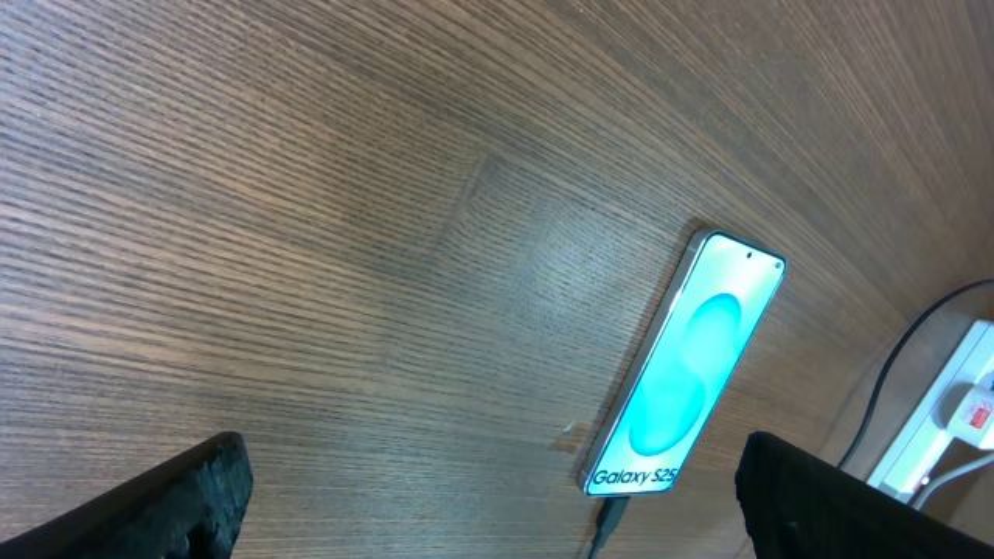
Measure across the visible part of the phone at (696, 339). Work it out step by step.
Physical size ~ 14.3 cm
Edges: (623, 494), (744, 242)
Apparent size = sqrt((744 - 623)**2 + (494 - 242)**2) = 280 px
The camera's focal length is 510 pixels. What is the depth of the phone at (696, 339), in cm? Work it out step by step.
Depth = focal length * physical size / apparent size = 510 * 14.3 / 280 = 26.0 cm
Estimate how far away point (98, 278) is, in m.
0.127
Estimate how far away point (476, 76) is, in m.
0.153
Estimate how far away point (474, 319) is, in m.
0.187
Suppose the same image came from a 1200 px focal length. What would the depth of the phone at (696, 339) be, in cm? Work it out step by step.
Depth = focal length * physical size / apparent size = 1200 * 14.3 / 280 = 61.3 cm
